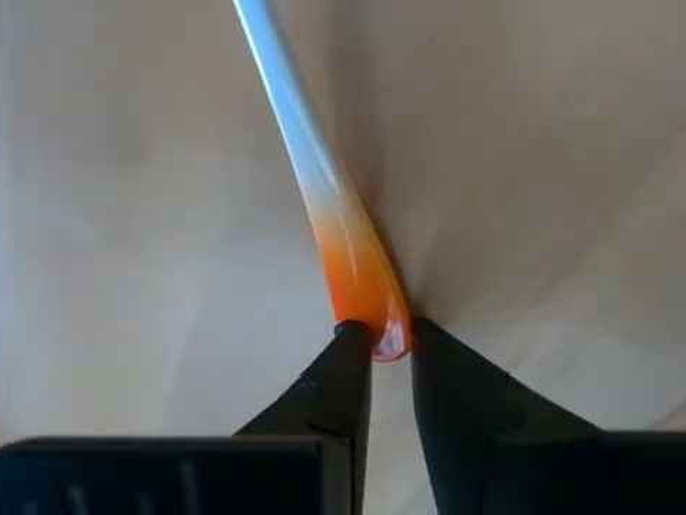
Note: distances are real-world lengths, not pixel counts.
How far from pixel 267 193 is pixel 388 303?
3.2 cm

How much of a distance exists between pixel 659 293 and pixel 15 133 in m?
0.120

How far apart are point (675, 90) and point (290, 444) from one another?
73 mm

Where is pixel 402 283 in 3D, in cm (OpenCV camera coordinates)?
(1.2, 0.5, 9.0)

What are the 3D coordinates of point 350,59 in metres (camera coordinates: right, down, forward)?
(0.001, -0.029, 0.068)

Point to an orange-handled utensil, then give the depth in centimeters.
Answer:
(353,279), 9.0 centimeters

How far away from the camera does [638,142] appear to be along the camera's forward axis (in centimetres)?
7.1

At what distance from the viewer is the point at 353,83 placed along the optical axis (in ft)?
0.230

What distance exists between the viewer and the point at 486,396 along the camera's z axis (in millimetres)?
68

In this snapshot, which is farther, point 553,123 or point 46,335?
point 46,335

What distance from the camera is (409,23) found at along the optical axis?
65 mm

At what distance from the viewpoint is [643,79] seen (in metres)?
0.066

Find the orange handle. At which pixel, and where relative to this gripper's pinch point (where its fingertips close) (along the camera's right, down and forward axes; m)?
[385, 332], offset (-0.003, -0.004, -0.012)

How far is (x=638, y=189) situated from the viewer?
76 mm

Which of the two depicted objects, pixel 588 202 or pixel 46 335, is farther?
pixel 46 335

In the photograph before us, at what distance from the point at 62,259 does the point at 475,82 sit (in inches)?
3.33

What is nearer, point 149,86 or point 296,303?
point 149,86

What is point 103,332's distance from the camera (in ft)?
0.343

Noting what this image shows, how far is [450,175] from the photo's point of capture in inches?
3.03
